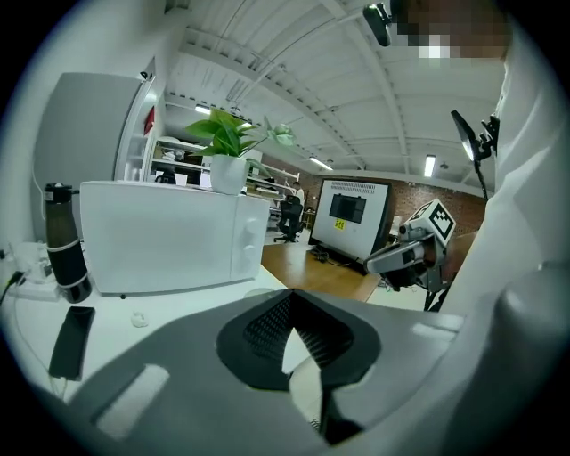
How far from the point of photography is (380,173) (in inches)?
140.02

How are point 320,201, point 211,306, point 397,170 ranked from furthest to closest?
point 397,170 > point 320,201 > point 211,306

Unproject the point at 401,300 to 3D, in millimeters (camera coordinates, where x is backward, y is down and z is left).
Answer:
(-1569, 1153, -1769)

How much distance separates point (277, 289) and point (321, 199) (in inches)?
24.85

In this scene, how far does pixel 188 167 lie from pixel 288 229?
255.7 cm

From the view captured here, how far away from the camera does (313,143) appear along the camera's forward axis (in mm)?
3472

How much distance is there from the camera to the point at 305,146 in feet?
12.369

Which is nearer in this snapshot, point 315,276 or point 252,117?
point 315,276

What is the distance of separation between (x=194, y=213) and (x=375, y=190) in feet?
2.422

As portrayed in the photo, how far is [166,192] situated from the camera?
0.209 m

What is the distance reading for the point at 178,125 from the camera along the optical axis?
2.264 meters

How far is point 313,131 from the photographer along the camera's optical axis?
2.837m

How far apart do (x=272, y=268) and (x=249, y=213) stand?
30.8cm

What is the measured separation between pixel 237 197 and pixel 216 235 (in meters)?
0.104

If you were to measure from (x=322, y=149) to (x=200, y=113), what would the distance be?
3.370 meters

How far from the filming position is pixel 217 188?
28.1 centimetres

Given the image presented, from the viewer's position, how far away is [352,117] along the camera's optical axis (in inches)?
77.04

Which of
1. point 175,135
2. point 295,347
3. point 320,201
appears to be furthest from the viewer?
point 175,135

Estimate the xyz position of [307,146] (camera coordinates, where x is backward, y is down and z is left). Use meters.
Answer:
(-3.732, -2.458, -0.612)

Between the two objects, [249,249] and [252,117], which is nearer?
[249,249]

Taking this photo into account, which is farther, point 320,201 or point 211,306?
point 320,201

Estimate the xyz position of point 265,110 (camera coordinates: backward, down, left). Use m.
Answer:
(-2.343, -2.494, 0.468)

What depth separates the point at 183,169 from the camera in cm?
239.8
